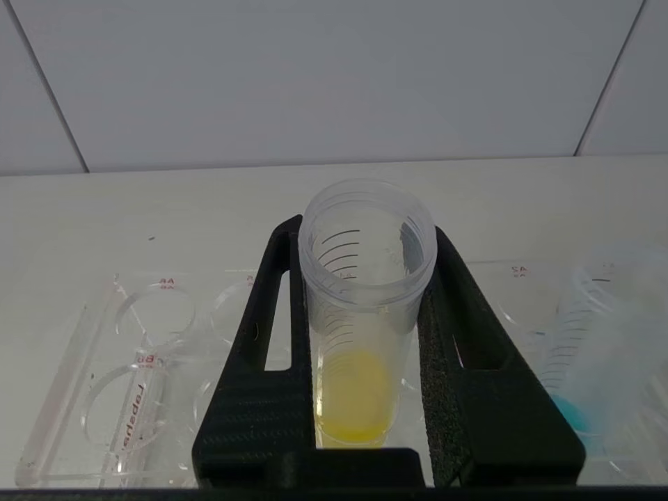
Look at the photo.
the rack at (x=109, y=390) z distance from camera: 230 mm.
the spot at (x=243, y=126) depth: 343 mm.
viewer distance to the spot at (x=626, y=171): 364 mm.
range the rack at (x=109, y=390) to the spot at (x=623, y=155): 419 mm.
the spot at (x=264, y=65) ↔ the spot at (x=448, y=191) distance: 163 mm.
